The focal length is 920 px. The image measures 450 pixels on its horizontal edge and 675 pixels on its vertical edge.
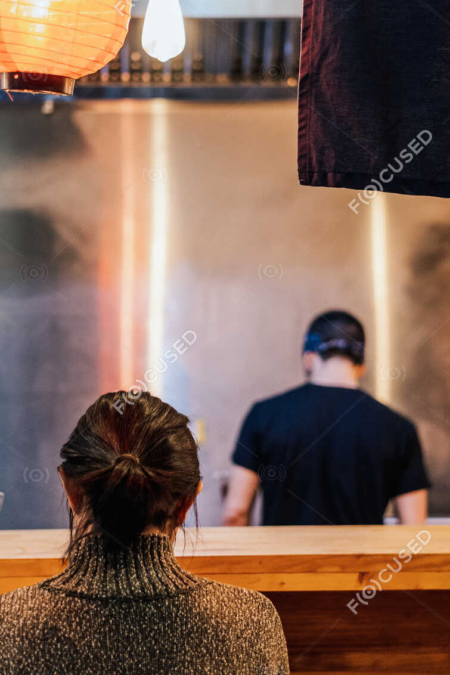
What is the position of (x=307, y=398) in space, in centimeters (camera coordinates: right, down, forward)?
(33, 24, 374)

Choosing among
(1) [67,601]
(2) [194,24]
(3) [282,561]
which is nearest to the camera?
(1) [67,601]

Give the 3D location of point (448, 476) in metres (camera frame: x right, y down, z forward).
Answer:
(1.15, 0.71, 4.79)

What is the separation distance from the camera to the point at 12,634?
1346 millimetres

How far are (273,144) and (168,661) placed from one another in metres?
3.65

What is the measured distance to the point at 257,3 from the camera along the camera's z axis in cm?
405

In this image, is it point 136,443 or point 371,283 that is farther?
point 371,283

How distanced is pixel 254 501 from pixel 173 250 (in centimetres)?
144

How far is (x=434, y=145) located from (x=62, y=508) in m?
3.06

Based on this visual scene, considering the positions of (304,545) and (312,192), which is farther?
(312,192)

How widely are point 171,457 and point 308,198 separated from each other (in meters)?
3.49

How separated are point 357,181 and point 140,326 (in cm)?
277

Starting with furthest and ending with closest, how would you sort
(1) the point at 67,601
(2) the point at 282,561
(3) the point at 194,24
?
(3) the point at 194,24, (2) the point at 282,561, (1) the point at 67,601

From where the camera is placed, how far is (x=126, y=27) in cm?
210

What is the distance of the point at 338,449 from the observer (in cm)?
355

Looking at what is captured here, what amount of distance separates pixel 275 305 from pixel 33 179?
1393 millimetres

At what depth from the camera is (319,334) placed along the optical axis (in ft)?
12.1

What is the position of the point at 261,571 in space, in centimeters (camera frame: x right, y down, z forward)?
(8, 53, 215)

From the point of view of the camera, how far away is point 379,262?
478 cm

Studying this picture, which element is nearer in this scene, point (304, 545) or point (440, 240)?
point (304, 545)

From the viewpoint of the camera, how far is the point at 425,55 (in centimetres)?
209

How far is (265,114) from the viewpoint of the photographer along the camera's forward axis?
4675 millimetres

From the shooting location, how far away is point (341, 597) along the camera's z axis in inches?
91.3
